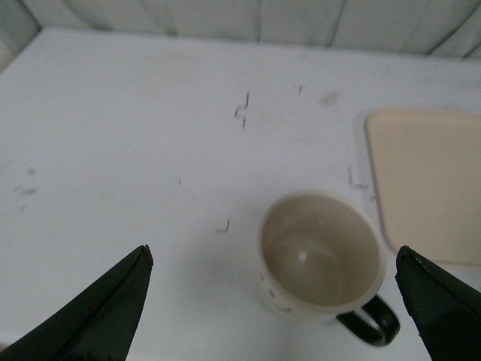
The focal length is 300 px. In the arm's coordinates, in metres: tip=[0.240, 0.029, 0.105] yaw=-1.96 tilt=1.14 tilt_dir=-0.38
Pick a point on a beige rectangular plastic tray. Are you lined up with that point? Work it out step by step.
Beige rectangular plastic tray: pixel (425, 152)
Going straight down, the gripper lands at: (249, 339)
Error right in the picture ≈ 0.227 m
Error up in the picture ≈ 0.215 m
Picture right, in the arm's axes = (cos(yaw), sin(yaw)) = (cos(-1.96), sin(-1.96)) = (-0.379, -0.925)
Picture up, in the arm's axes = (-sin(yaw), cos(yaw)) = (0.925, -0.379)
Move = error right × picture right + error up × picture up = 0.227 × (-0.379, -0.925) + 0.215 × (0.925, -0.379) = (0.113, -0.291) m
New position = tip + move = (0.240, 0.029) + (0.113, -0.291) = (0.353, -0.262) m
Distance to move = √(0.113² + (-0.291)²) = 0.312 m
Lined up (within 0.02 m)? 0.312 ≥ 0.02, so no
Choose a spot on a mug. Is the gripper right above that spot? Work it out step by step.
Mug: pixel (321, 251)
Going straight down, the gripper lands at: (249, 339)
Error right in the picture ≈ 0.069 m
Error up in the picture ≈ 0.074 m
Picture right, in the arm's axes = (cos(yaw), sin(yaw)) = (cos(-1.96), sin(-1.96)) = (-0.379, -0.925)
Picture up, in the arm's axes = (-sin(yaw), cos(yaw)) = (0.925, -0.379)
Move = error right × picture right + error up × picture up = 0.069 × (-0.379, -0.925) + 0.074 × (0.925, -0.379) = (0.042, -0.092) m
New position = tip + move = (0.240, 0.029) + (0.042, -0.092) = (0.282, -0.063) m
Distance to move = √(0.042² + (-0.092)²) = 0.101 m
Lined up (within 0.02 m)? 0.101 ≥ 0.02, so no
